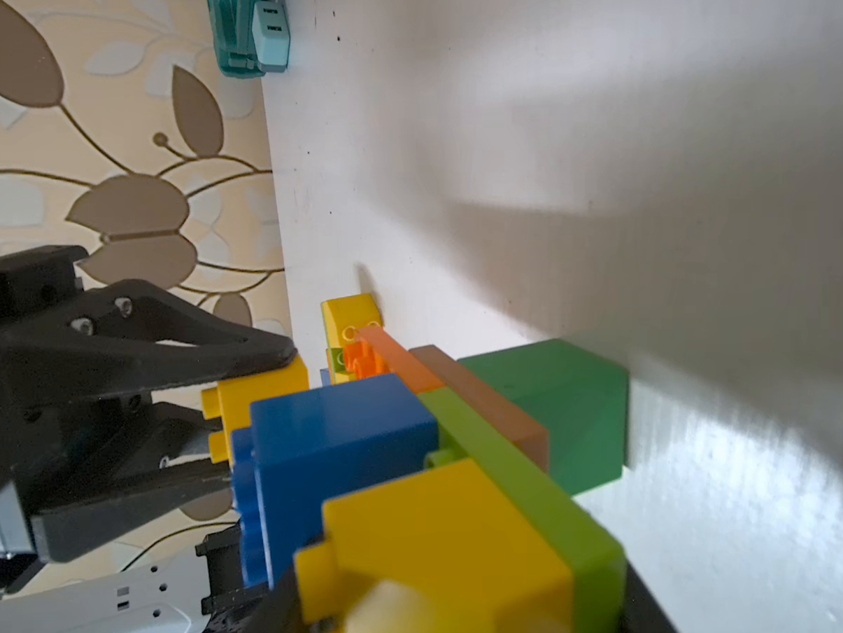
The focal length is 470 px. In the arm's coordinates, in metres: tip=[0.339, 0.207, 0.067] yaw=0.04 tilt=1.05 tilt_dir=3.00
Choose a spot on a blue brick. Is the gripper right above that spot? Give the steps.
Blue brick: pixel (346, 436)
Going straight down, the gripper lands at: (657, 460)
Error right in the picture ≈ -0.020 m
Error up in the picture ≈ 0.021 m
Picture right, in the arm's axes = (cos(yaw), sin(yaw)) = (cos(0.04), sin(0.04)) = (0.999, 0.040)
Picture up, in the arm's axes = (-sin(yaw), cos(yaw)) = (-0.040, 0.999)
Move = error right × picture right + error up × picture up = -0.020 × (0.999, 0.040) + 0.021 × (-0.040, 0.999) = (-0.021, 0.020) m
Target = tip + move = (0.339, 0.207) + (-0.021, 0.020) = (0.318, 0.227) m
Distance to move = √((-0.021)² + 0.020²) = 0.029 m
Lined up (within 0.02 m)? 0.029 ≥ 0.02, so no
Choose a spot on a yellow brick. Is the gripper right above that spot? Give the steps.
Yellow brick: pixel (439, 582)
Going straight down, the gripper lands at: (657, 460)
Error right in the picture ≈ 0.020 m, after correcting for the viewing angle (in raw pixels, the point is left of the landing spot)
Error up in the picture ≈ 0.021 m, after correcting for the viewing angle (in raw pixels, the point is below the landing spot)
Picture right, in the arm's axes = (cos(yaw), sin(yaw)) = (cos(0.04), sin(0.04)) = (0.999, 0.040)
Picture up, in the arm's axes = (-sin(yaw), cos(yaw)) = (-0.040, 0.999)
Move = error right × picture right + error up × picture up = 0.020 × (0.999, 0.040) + 0.021 × (-0.040, 0.999) = (0.019, 0.022) m
Target = tip + move = (0.339, 0.207) + (0.019, 0.022) = (0.358, 0.229) m
Distance to move = √(0.019² + 0.022²) = 0.029 m
Lined up (within 0.02 m)? 0.029 ≥ 0.02, so no
